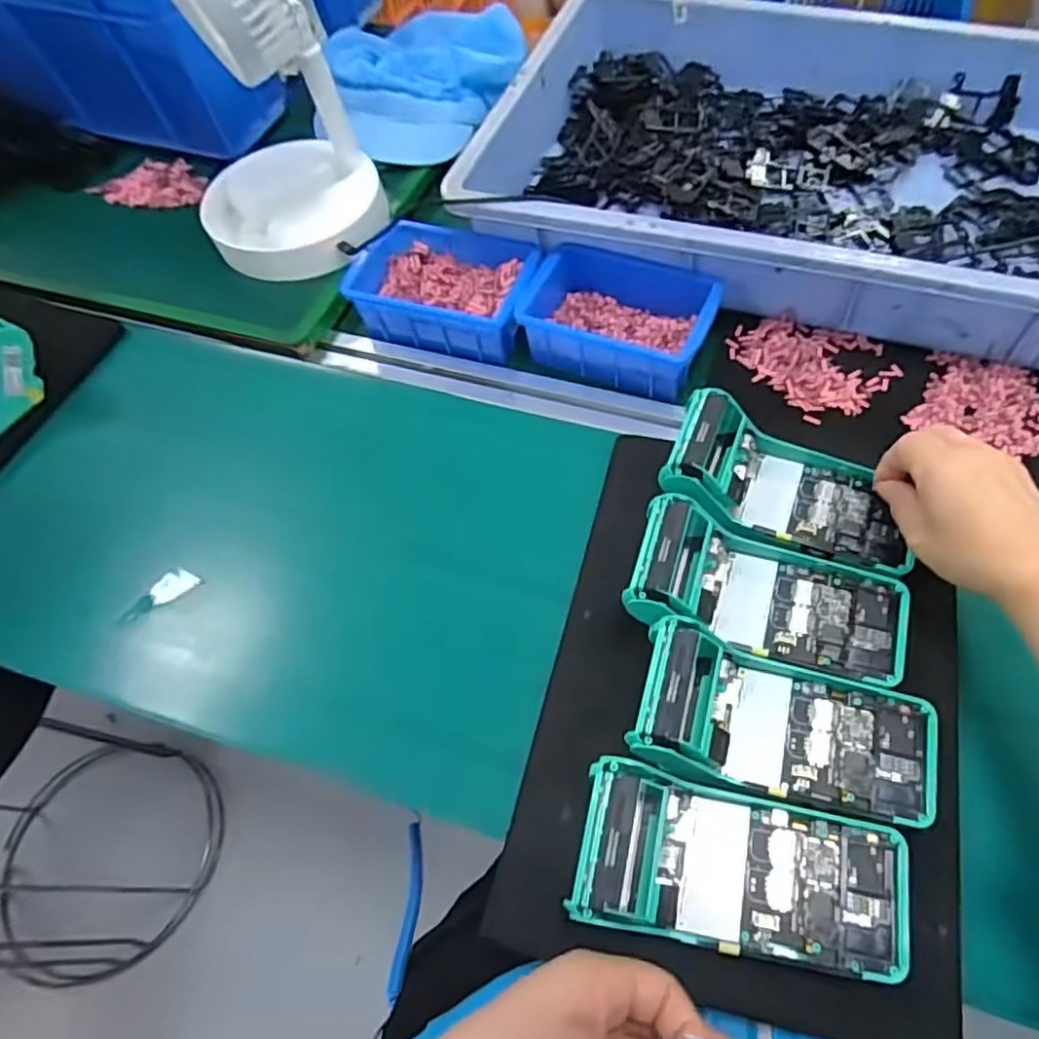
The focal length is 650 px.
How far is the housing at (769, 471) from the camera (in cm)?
42.9
